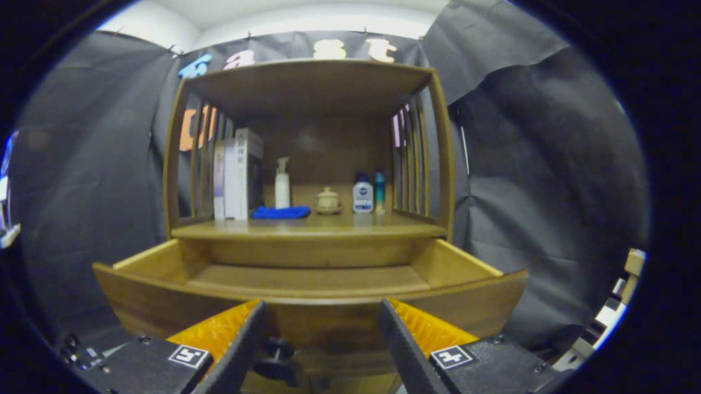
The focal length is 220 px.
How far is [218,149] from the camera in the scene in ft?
1.655

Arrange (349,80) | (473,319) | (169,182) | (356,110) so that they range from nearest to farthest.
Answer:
(473,319) < (169,182) < (349,80) < (356,110)

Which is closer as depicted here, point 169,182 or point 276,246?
point 169,182

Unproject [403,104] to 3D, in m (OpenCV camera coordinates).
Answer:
(0.156, -0.307, 0.567)

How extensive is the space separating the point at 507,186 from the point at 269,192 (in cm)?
93.2

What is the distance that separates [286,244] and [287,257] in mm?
35

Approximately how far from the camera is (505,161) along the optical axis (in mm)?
757

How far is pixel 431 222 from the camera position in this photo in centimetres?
43.4

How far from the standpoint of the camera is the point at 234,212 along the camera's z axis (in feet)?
1.682

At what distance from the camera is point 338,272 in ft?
1.478

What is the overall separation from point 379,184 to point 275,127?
0.403 m

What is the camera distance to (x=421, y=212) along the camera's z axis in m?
0.519

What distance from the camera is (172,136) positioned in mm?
319

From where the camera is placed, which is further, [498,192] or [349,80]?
[498,192]

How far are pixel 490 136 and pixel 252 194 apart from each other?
3.307 feet

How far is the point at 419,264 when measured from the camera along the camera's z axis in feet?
1.399

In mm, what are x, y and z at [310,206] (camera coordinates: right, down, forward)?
(-126, 34, 694)

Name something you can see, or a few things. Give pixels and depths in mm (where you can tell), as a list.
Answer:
- small lidded pot [328,201]: 621 mm
- white spray bottle [282,182]: 638 mm
- folded blue cloth [281,211]: 549 mm
- teal bottle [380,191]: 692 mm
- countertop [310,227]
